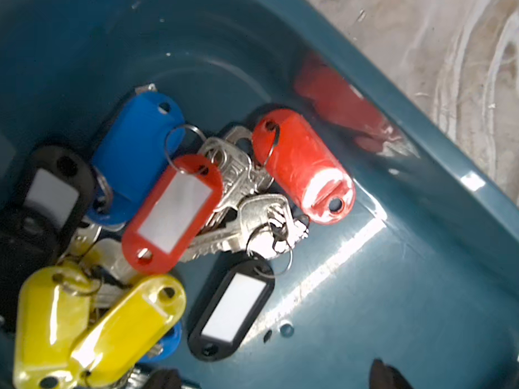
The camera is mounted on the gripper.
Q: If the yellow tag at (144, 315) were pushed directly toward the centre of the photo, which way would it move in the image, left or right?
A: right
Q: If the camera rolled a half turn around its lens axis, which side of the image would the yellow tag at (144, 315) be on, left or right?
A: right
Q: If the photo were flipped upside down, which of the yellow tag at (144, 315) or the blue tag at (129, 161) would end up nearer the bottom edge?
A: the blue tag
